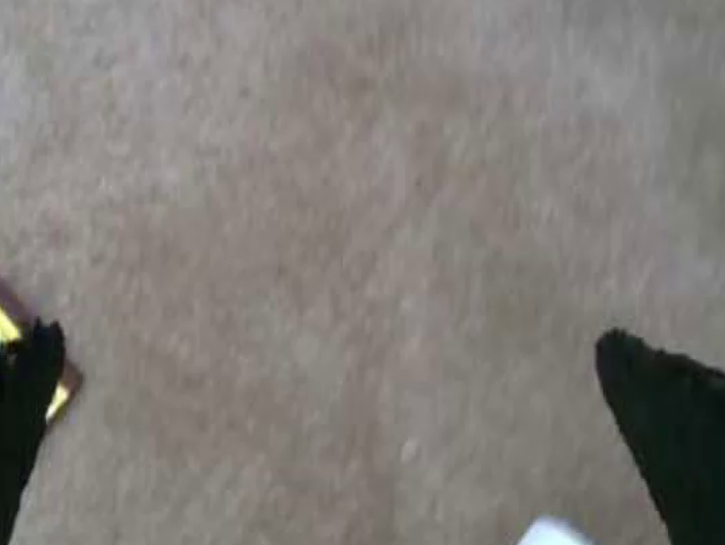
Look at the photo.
Operator: depth check: pixel (354,95) beyond pixel (476,437)?
Robot: Yes.
Operator: Range to pixel (496,487), in cm?
Robot: 24.4
Operator: Pixel (419,354) is how far from the camera, in cm?
Robot: 26.8
